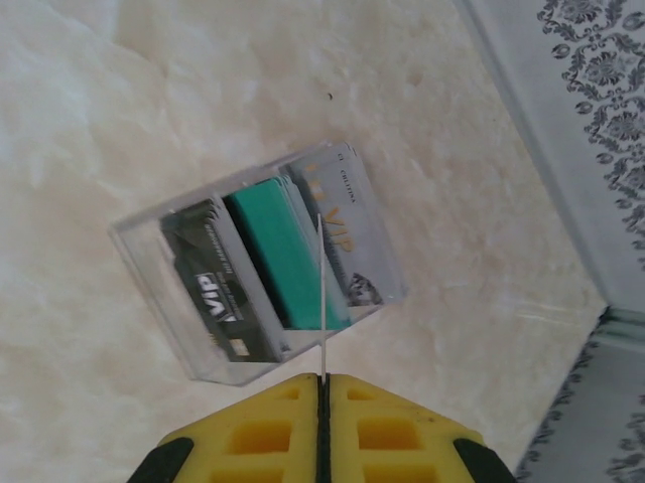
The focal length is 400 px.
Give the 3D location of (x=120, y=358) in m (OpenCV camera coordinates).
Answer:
(-0.115, 0.064, 0.224)

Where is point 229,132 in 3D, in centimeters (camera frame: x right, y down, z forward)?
(-5.9, -7.2, 25.2)

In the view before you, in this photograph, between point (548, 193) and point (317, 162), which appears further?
point (548, 193)

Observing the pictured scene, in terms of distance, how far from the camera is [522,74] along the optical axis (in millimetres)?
386

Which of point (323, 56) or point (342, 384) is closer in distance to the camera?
point (342, 384)

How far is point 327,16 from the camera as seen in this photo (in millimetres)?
285

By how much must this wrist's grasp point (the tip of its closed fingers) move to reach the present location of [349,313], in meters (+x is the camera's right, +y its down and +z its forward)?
(0.014, 0.002, 0.126)

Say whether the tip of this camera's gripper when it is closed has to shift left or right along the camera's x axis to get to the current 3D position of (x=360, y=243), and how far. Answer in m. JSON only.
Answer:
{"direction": "right", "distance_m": 0.020}

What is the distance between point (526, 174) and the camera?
1.319 feet

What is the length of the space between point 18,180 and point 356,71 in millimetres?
227

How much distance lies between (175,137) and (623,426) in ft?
1.80

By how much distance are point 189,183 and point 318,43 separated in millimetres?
139

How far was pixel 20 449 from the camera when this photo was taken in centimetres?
20.2

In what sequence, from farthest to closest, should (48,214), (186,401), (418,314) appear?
(418,314) > (186,401) > (48,214)

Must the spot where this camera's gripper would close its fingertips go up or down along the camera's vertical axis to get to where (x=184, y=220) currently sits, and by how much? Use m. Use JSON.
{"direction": "up", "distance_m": 0.048}

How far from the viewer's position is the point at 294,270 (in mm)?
214

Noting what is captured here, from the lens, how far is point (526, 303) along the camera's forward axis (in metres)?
0.41

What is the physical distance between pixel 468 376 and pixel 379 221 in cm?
22.9

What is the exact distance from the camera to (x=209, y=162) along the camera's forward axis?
24.6 cm

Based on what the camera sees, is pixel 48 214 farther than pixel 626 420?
No

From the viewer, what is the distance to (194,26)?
24.0 cm

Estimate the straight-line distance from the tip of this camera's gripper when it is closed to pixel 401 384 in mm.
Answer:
254

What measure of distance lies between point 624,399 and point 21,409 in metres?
0.58

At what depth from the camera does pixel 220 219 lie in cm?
19.4

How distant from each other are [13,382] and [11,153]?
117 millimetres

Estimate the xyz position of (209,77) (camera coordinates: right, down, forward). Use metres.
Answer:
(-0.071, -0.104, 0.245)

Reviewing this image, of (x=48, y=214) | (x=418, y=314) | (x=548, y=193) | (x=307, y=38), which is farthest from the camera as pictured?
(x=548, y=193)
